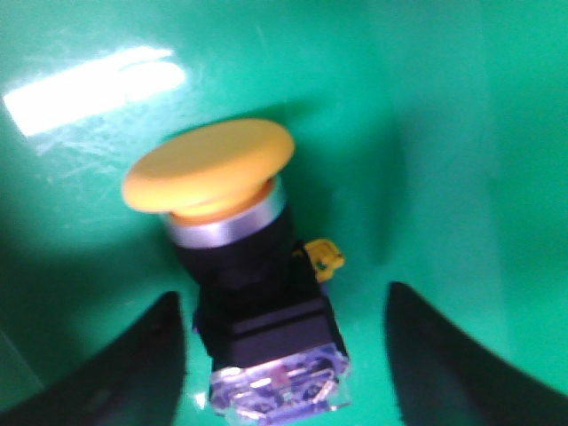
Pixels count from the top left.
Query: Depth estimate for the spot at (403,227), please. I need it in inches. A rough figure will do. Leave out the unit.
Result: 5
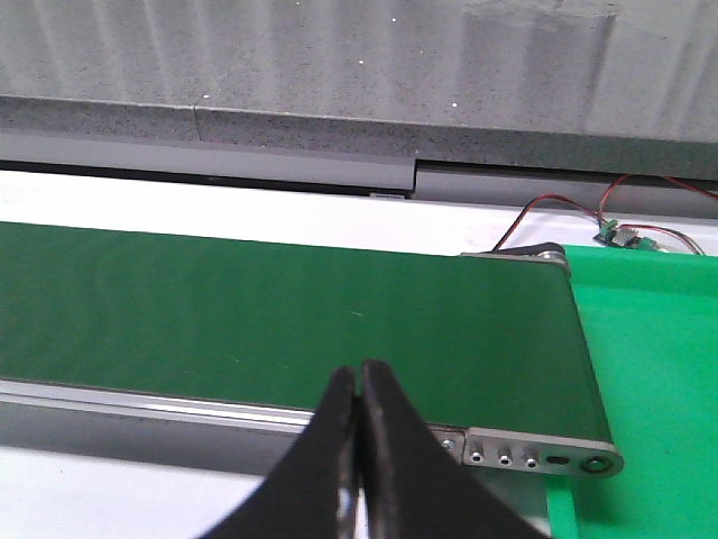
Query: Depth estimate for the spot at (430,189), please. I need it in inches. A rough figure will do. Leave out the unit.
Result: 24
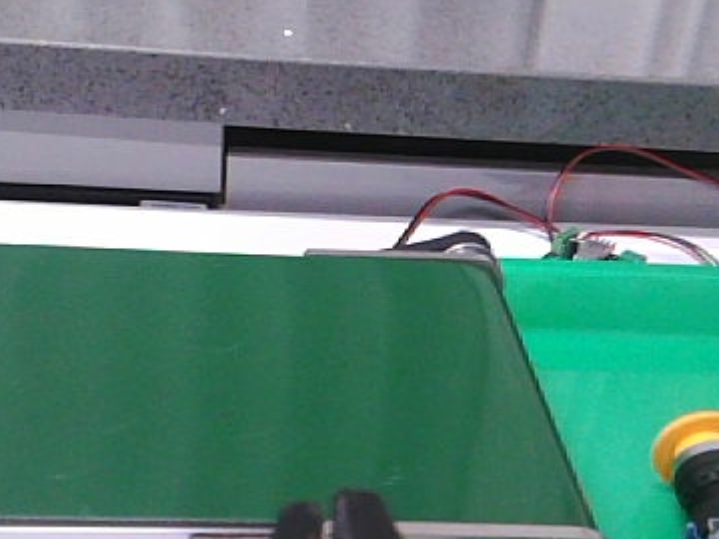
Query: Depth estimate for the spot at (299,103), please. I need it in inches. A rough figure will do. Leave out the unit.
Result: 21
